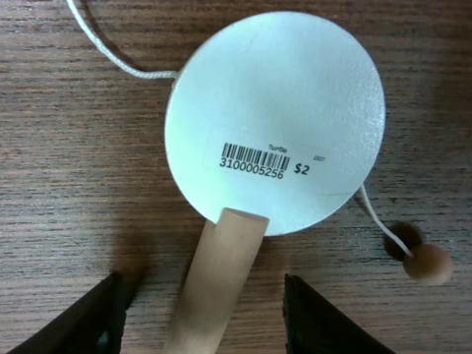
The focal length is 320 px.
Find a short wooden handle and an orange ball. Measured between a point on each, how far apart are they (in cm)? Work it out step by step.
Short wooden handle: pixel (230, 241), depth ≈ 7.6 cm
Orange ball: pixel (429, 266), depth ≈ 9.0 cm
Offset in the image plane ≈ 5.9 cm
Depth offset = 9.0 - 7.6 = 1.4 cm
Straight-line distance = √(offset in the image plane² + depth offset²) = √(5.9² + 1.4²) = 6.1 cm
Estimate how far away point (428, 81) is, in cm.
7.8
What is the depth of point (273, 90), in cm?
6.8
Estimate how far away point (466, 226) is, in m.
0.096
